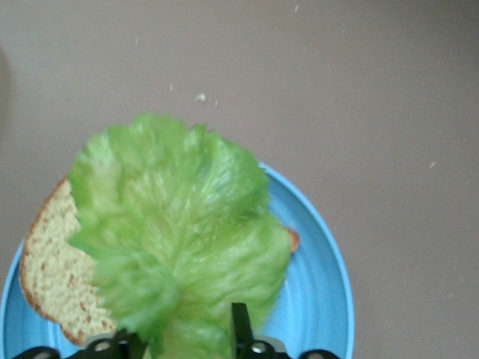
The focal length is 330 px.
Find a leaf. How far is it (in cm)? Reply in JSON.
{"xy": [177, 243], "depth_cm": 15.9}
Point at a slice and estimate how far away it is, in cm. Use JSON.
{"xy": [54, 269], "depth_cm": 16.9}
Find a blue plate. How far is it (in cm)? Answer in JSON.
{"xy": [318, 278], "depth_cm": 19.0}
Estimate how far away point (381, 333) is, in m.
0.20
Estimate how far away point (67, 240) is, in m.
0.16
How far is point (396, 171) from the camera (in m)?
0.23
